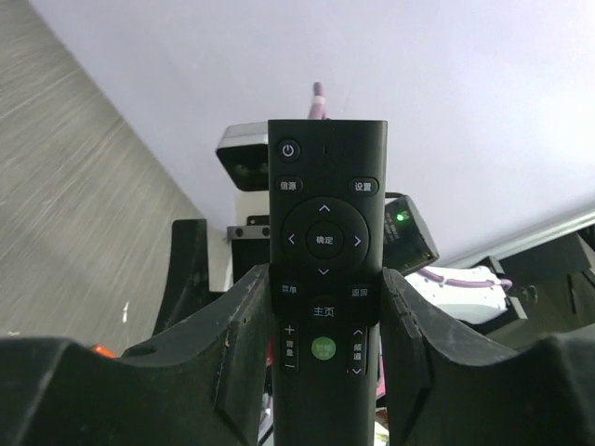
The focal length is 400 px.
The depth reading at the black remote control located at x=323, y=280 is thirteen centimetres.
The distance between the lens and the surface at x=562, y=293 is four hundred ninety-three centimetres.
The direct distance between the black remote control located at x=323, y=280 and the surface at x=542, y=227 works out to eighty-five centimetres.
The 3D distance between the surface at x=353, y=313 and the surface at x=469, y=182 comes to seventy-one centimetres.
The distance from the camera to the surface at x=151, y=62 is sixty-two centimetres.
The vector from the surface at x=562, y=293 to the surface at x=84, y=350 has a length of six hundred seven centimetres.
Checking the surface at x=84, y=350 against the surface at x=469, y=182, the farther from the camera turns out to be the surface at x=469, y=182.
